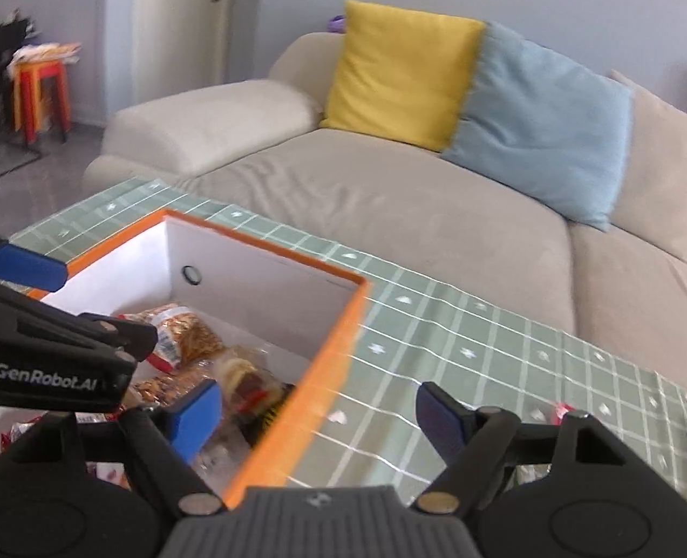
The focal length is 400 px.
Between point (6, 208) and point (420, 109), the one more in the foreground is point (420, 109).
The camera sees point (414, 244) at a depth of 598 mm.
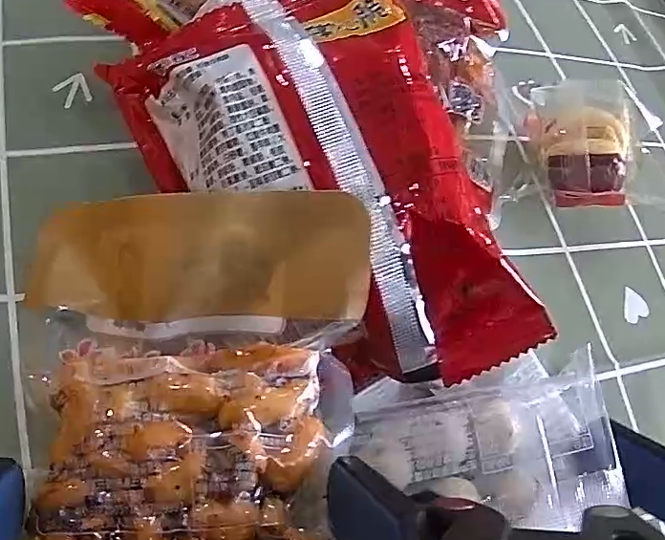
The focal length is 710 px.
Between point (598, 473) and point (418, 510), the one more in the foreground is point (418, 510).
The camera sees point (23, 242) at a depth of 184 mm.
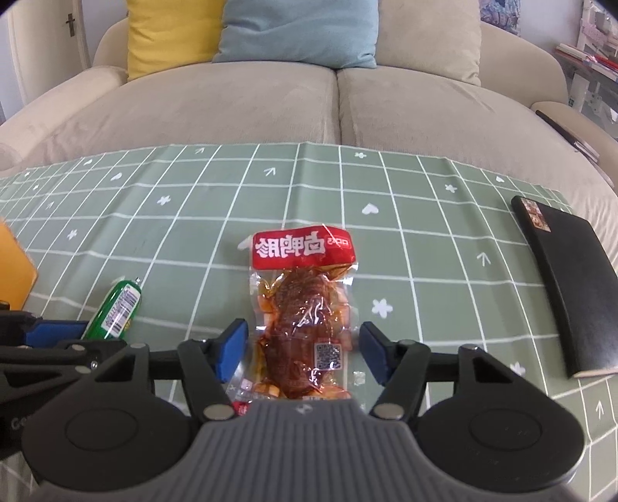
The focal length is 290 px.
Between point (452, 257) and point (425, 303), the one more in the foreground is point (425, 303).
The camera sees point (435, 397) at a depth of 125 mm.
